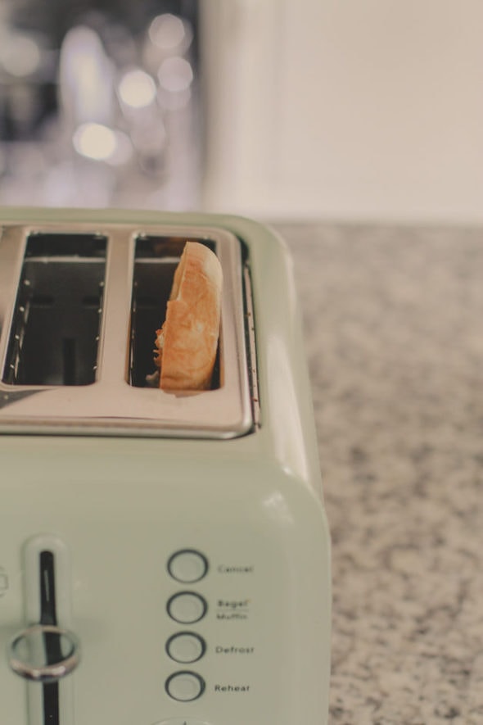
Question: Guess how far the lever slot located at (47, 636) is from the lens. [metres] Reply in plain English.
Answer: The lever slot located at (47, 636) lies at roughly 0.638 metres from the camera.

Question: The bread slice located at (191, 322) is how far from the camera? [metres] Reply in plain English.
Answer: From the viewpoint of this photo, the bread slice located at (191, 322) is 0.680 metres away.

Question: How distant is the bread slice located at (191, 322) from the toaster lever located at (44, 653)? [metres] Reply in plain English.
Answer: The vector from the toaster lever located at (44, 653) to the bread slice located at (191, 322) has a length of 0.175 metres.

Question: Would you say the toaster lever located at (44, 653) sits under 0.5 metres away from the camera? (yes/no)
Answer: no

Question: Depth check: is pixel (65, 282) in front of pixel (242, 369) from the camera's point of view? (yes/no)
Answer: no

Question: the camera and pixel (11, 416) less than 0.45 metres apart? (yes/no)
Answer: no

